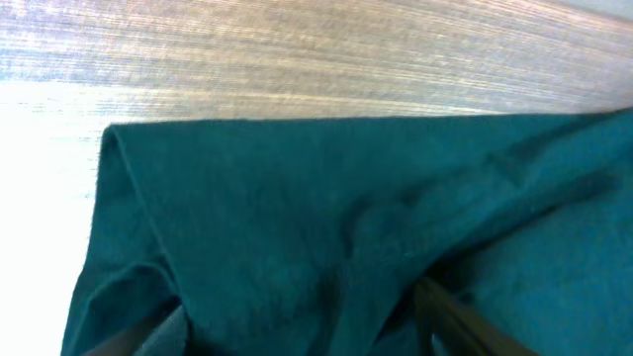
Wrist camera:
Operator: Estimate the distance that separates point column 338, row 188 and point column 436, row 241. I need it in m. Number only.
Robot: 0.056
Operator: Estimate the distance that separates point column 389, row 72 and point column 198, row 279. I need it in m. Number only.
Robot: 0.145
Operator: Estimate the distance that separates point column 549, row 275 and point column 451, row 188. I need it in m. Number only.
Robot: 0.077
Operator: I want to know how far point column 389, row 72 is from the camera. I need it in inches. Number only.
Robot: 7.2
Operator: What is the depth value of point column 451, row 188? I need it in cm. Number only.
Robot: 17.3
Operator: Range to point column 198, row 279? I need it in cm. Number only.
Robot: 11.0
